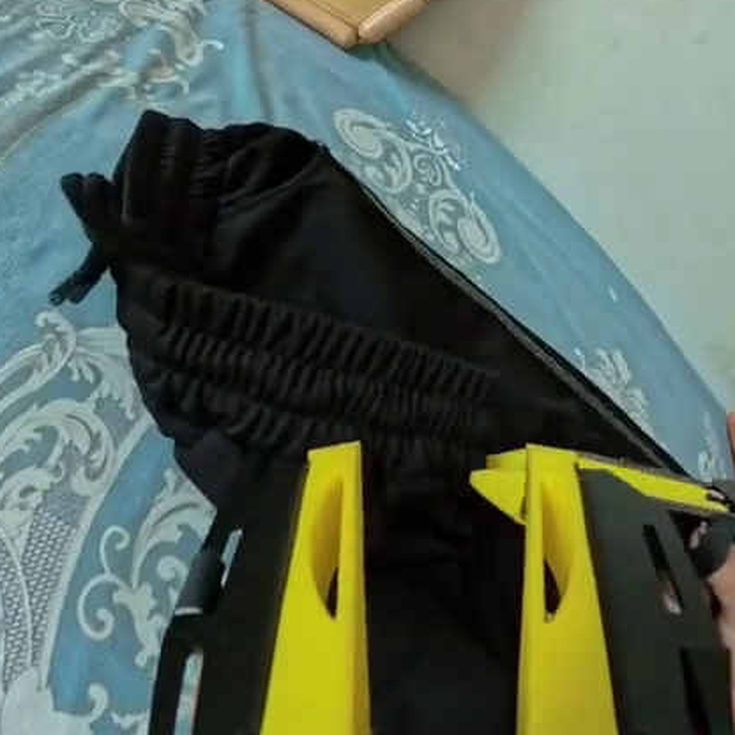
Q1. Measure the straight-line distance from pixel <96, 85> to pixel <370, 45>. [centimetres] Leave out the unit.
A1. 56.7

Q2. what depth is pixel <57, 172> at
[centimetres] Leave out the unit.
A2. 34.2

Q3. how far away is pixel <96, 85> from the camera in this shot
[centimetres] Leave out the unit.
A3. 40.8

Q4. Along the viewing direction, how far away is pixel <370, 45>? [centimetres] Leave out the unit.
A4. 81.3

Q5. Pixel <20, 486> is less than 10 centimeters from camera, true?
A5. No.

